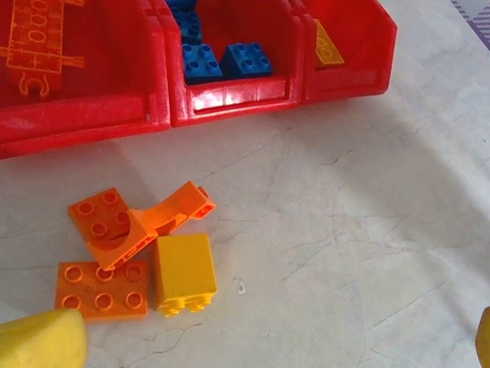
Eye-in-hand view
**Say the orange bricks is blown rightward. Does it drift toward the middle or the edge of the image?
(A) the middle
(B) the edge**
A

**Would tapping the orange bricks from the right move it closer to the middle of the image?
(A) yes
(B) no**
B

